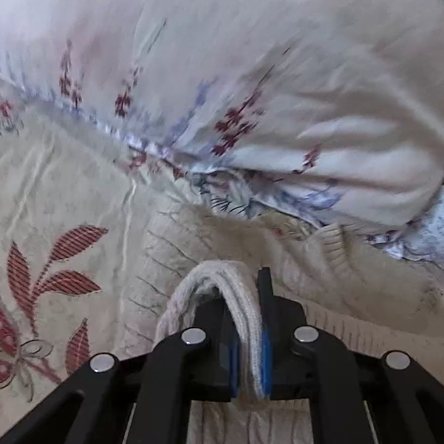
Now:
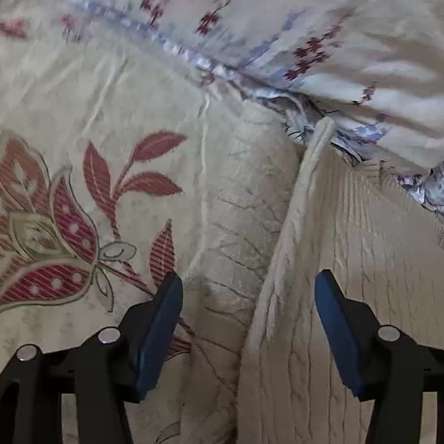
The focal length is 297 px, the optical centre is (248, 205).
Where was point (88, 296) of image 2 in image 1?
[12, 385]
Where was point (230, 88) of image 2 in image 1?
[162, 168]
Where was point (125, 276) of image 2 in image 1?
[42, 371]
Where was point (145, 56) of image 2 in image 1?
[73, 142]
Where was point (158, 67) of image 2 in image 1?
[86, 153]
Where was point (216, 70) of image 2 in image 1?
[149, 148]
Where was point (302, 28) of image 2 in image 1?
[217, 100]
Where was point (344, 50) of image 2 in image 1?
[271, 117]
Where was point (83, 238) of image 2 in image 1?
[7, 335]
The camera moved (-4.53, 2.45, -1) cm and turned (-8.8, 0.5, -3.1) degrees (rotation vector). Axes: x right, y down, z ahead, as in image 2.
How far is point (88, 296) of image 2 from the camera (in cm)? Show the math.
Match in image 1: (12, 385)
Lens distortion: too large to triangulate
Depth ≈ 9.8 cm
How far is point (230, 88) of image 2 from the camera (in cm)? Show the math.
Match in image 1: (162, 168)
Lens distortion: too large to triangulate
Depth ≈ 19.8 cm
